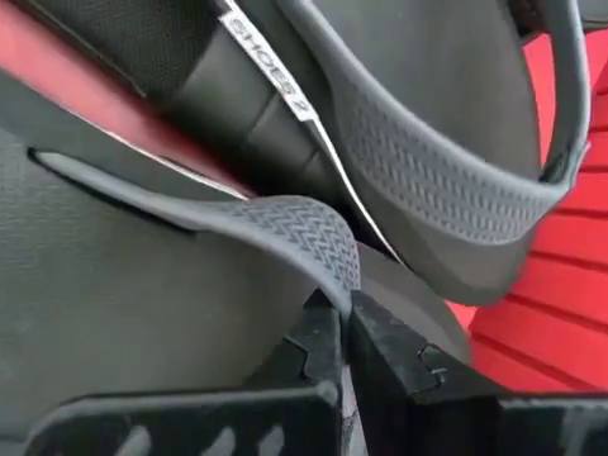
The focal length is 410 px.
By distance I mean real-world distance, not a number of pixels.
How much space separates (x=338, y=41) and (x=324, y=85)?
1.4 centimetres

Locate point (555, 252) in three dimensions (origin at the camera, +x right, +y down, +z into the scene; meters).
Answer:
(0.153, 0.015, 0.247)

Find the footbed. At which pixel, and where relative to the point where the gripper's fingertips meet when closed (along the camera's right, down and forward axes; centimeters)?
(48, 291), offset (-8.0, -0.3, 0.2)

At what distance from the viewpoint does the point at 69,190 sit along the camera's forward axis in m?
0.11

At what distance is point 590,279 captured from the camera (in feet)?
0.73

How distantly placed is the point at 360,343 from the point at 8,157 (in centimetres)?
9.6

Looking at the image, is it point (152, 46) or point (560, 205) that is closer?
point (152, 46)

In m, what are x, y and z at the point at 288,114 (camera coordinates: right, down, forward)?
(-0.005, -0.032, 0.118)

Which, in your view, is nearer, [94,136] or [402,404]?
[402,404]

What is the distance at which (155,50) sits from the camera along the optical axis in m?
0.11

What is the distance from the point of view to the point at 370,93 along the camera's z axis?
106 mm

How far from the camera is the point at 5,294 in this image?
0.11m

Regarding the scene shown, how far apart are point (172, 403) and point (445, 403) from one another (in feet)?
0.10

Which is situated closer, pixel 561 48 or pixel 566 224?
pixel 561 48

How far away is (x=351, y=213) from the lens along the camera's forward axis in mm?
140

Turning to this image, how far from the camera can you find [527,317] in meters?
0.24

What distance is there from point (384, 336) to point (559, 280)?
0.21 meters

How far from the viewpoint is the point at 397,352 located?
0.228ft
